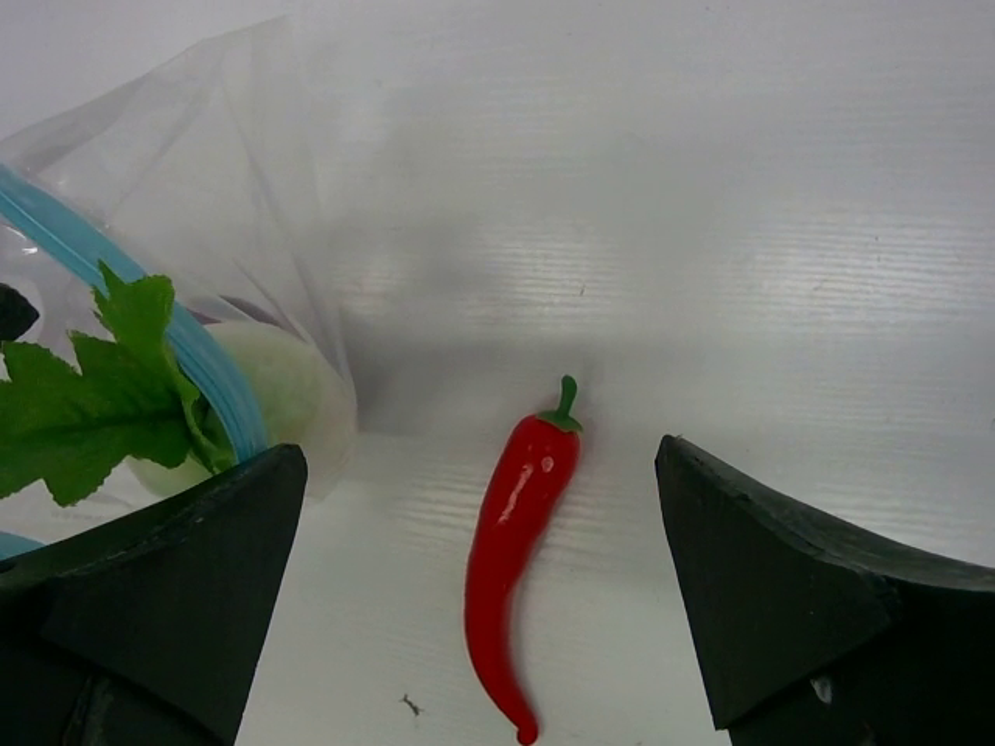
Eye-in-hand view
(1) Which of the zipper at (195, 353) or the red chili at (537, 465) would a wiper moving upward from the image's bottom border reach sooner?
Solution: The red chili.
(2) To grab the zipper at (195, 353), should the gripper move toward the right or left side of the image?
Solution: Left.
(3) If the zipper at (195, 353) were turned to face toward the red chili at (537, 465), which way would it face in the image, left or right?
Solution: Right.
